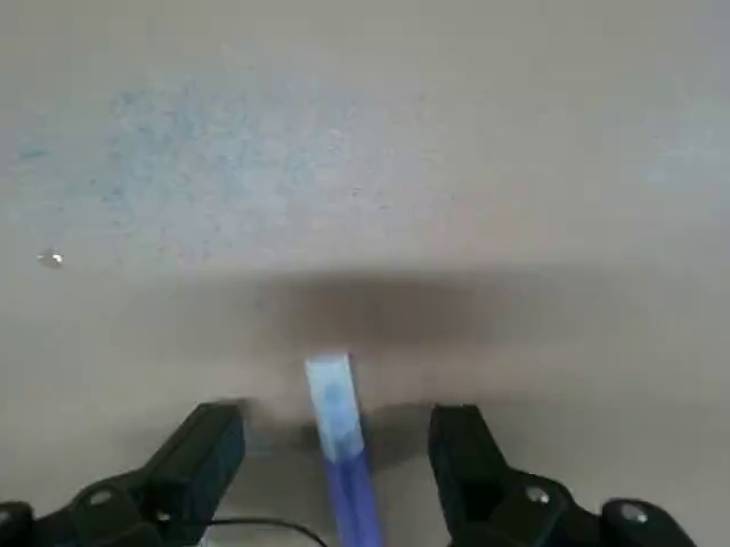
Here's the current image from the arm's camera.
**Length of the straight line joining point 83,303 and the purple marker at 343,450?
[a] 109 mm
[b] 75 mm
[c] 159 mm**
[a]

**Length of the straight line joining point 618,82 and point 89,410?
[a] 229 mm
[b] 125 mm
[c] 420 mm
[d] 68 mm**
[a]

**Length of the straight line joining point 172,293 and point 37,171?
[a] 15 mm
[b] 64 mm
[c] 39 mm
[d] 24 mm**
[b]

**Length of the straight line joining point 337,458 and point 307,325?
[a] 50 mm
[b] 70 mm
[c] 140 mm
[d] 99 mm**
[a]

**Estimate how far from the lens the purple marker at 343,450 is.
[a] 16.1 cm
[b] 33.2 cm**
[a]

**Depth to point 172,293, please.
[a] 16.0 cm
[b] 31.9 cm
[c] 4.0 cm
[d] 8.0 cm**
[a]

